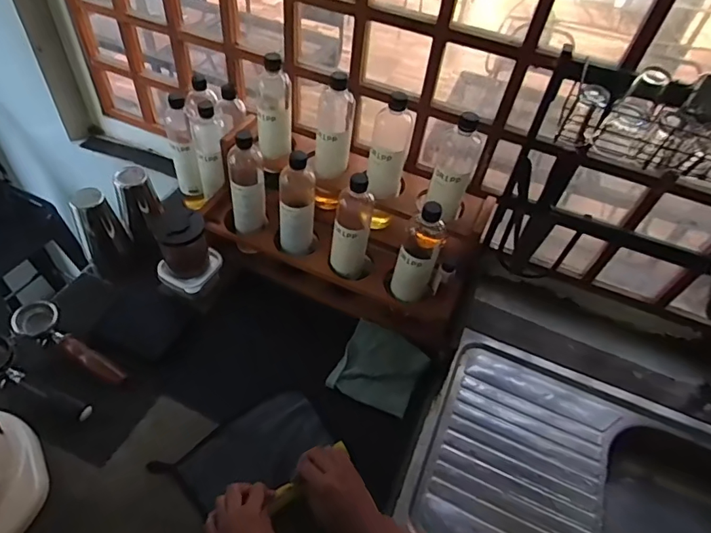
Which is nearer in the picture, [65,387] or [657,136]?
[657,136]

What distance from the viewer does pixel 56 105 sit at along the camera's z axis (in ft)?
3.809

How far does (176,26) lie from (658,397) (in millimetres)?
1198

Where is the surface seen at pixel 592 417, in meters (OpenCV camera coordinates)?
(0.442, 0.283, 0.904)

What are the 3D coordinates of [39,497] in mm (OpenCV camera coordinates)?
(-472, 346, 681)

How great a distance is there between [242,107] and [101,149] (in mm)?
504

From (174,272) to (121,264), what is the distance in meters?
0.145

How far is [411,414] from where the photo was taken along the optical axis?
0.830m

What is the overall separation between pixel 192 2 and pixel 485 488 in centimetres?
194.4

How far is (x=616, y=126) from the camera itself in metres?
0.643

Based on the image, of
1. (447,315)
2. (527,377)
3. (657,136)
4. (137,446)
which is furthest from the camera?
(527,377)

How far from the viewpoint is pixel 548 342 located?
986mm

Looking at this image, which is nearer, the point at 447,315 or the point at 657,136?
the point at 657,136

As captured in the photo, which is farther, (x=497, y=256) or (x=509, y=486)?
(x=497, y=256)

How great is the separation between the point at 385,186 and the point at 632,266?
53.0cm

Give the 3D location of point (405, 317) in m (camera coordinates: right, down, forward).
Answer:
(0.096, 0.098, 0.914)

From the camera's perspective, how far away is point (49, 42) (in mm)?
1071

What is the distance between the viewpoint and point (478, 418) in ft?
2.868

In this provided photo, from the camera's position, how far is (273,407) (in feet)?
2.658

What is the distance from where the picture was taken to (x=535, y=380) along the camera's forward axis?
3.128 feet

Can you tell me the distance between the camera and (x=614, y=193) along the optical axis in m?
1.802

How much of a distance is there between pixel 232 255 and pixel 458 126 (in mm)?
521

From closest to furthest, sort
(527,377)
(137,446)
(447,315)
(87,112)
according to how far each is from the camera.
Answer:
(137,446)
(447,315)
(527,377)
(87,112)
